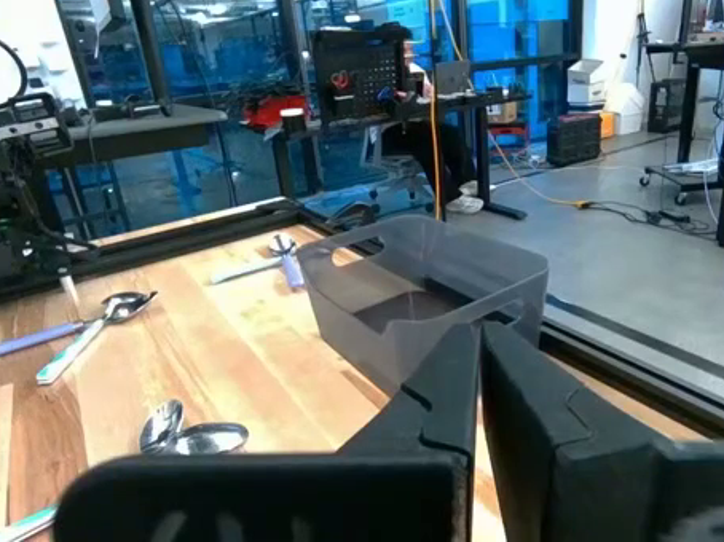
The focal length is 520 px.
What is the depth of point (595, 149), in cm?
467.2
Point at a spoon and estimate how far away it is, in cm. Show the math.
Pixel: (123, 303)
Edge pixels: (37, 374), (138, 293)
Span in pixels = √((138 - 37)² + (374 - 293)²) = 129 px
True span ≈ 13.3 cm
Depth = focal length · true span / span in pixels = 520 · 13.3 / 129 = 53.6 cm
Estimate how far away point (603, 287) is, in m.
2.41
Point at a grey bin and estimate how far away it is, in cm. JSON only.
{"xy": [445, 278], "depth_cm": 50.5}
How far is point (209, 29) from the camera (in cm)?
335.8
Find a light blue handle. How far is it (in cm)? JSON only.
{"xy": [53, 333], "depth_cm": 51.5}
